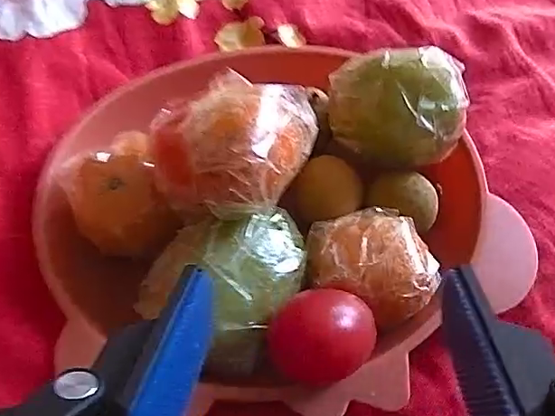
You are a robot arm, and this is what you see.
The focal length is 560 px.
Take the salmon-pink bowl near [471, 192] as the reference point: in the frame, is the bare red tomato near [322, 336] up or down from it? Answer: Down.
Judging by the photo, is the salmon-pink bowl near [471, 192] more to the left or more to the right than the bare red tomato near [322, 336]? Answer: Right.
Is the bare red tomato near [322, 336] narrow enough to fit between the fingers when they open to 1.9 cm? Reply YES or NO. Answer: NO.
